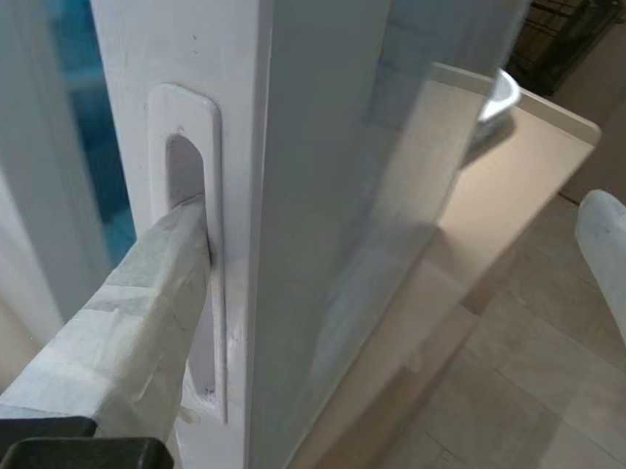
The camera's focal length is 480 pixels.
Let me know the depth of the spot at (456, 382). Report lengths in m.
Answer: It's about 1.43 metres away.
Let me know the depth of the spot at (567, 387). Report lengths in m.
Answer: It's about 1.44 metres away.
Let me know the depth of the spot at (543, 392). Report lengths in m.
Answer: It's about 1.44 metres away.
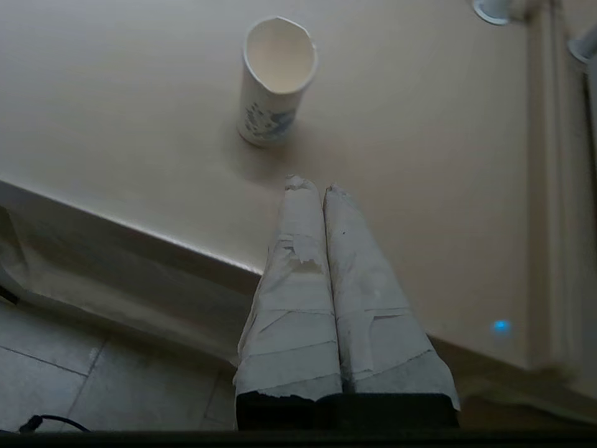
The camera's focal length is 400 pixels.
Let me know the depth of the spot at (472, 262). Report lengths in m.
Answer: It's about 0.38 metres away.
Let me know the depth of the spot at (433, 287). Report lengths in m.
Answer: It's about 0.36 metres away.
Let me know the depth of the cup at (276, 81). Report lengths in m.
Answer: It's about 0.31 metres away.
